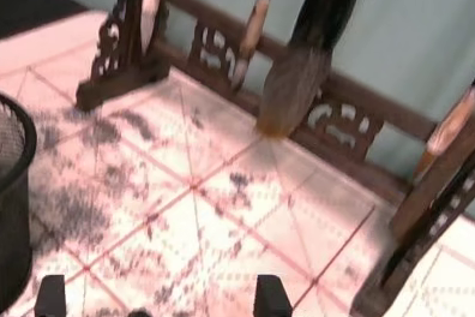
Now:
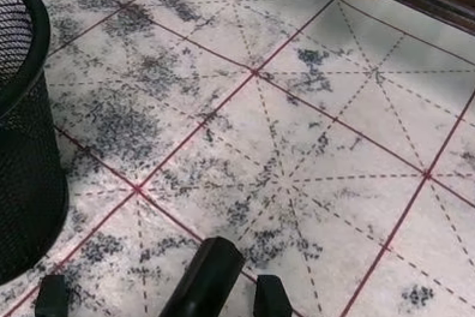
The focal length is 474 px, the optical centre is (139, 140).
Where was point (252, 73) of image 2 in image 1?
[191, 187]
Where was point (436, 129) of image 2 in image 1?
[328, 247]
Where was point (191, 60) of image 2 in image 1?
[145, 171]
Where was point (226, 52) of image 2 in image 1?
[173, 168]
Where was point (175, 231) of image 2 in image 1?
[111, 303]
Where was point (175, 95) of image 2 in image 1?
[128, 197]
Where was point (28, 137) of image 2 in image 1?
[9, 215]
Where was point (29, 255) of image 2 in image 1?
out of view
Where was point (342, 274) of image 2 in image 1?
out of view
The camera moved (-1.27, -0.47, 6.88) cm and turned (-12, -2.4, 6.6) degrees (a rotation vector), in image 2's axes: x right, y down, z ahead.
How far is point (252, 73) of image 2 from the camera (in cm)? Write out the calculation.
In image 1: (191, 187)
Lens distortion: small
Without the rotation = (191, 187) rotated by (12, 2.4, -6.6) degrees = (211, 80)
Parallax in x = 211 - 252 = -41 px
Pixels from centre = 211 - 139 = 72 px
Depth = (focal length × move right - pixels from centre × move ahead) / parallax = (474 × (-1.27) - 72 × 6.88) / (-41) = (-601.98 - 495.36) / (-41) = -1097.34 / (-41) = 26.8 cm
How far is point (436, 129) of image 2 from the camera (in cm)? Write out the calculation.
In image 1: (328, 247)
Lens distortion: small
Without the rotation = (328, 247) rotated by (12, 2.4, -6.6) degrees = (353, 124)
Parallax in x = 353 - 436 = -83 px
Pixels from centre = 353 - 139 = 214 px
Depth = (focal length × move right - pixels from centre × move ahead) / parallax = (474 × (-1.27) - 214 × 6.88) / (-83) = (-601.98 - 1472.32) / (-83) = -2074.3 / (-83) = 25.0 cm
